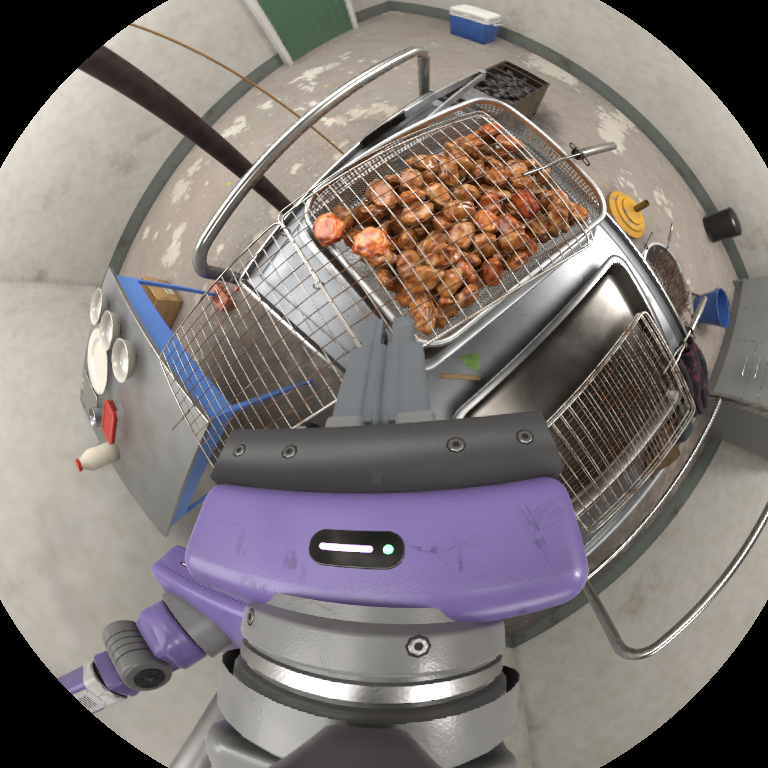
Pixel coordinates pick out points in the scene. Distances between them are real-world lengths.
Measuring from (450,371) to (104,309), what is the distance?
1116 millimetres

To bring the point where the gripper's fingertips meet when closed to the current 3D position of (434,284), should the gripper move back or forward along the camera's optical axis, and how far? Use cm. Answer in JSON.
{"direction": "forward", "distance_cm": 16.2}

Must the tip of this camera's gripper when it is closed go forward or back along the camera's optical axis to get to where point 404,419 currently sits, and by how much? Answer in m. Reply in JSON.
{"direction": "back", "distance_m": 0.070}

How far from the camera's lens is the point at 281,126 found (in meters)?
1.10

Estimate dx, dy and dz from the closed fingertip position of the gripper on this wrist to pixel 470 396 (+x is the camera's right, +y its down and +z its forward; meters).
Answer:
(0.123, 0.044, 0.225)

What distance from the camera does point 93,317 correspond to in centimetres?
54.0

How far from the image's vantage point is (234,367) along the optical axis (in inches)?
54.07

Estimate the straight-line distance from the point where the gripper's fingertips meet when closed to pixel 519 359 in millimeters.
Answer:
256

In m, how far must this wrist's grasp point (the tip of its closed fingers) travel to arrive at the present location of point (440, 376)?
0.24

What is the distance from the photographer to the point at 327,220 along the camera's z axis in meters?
0.26

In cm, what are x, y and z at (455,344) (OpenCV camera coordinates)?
(9.5, -5.2, 34.0)

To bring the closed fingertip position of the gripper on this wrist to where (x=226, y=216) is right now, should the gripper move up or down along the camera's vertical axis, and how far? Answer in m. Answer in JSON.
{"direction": "up", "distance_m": 0.187}

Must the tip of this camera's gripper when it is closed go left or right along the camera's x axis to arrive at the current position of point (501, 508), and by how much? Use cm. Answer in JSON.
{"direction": "right", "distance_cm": 1.9}

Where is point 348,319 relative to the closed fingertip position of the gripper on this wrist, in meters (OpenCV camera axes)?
(-0.057, -0.070, 0.231)

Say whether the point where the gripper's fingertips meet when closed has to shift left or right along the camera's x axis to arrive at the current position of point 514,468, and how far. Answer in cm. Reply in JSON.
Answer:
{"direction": "right", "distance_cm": 2.5}

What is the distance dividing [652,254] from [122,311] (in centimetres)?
259.6

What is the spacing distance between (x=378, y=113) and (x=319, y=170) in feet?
1.89

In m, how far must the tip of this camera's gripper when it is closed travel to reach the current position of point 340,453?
0.10

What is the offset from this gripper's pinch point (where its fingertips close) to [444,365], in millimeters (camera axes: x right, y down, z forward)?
(82, -1, 223)

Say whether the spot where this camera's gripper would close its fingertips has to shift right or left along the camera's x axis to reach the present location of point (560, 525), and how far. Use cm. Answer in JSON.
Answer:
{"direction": "right", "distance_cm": 3.0}
